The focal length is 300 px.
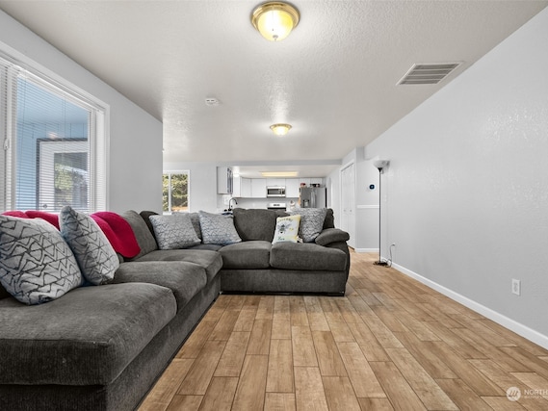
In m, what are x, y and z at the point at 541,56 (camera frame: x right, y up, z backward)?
(1.86, 1.04, -2.11)

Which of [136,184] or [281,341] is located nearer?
[281,341]

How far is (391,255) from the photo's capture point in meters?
4.99

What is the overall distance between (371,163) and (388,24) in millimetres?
4309

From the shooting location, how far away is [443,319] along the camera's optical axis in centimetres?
261

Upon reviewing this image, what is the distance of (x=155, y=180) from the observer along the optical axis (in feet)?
14.7

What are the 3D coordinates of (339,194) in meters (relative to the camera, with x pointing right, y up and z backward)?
(1.89, 0.31, -8.70)

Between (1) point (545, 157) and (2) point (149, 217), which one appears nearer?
(1) point (545, 157)

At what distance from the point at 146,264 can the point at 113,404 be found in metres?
1.17

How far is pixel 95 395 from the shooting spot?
113 cm

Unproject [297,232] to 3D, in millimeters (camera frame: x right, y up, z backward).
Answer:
(297, -351, -3892)

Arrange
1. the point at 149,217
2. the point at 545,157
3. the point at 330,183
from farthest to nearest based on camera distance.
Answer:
the point at 330,183 → the point at 149,217 → the point at 545,157

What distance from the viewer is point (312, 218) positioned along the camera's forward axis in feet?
13.1

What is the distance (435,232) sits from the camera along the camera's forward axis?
139 inches

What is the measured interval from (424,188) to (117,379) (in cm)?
375

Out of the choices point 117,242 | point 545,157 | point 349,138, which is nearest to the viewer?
point 545,157

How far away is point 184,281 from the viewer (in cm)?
203

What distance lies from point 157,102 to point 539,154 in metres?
3.92

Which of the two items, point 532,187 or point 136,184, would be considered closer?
point 532,187

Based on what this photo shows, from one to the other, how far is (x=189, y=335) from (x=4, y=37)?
2.53m

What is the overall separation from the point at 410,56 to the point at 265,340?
271 centimetres

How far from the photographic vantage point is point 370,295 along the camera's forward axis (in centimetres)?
333

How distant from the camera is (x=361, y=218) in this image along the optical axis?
21.6 feet
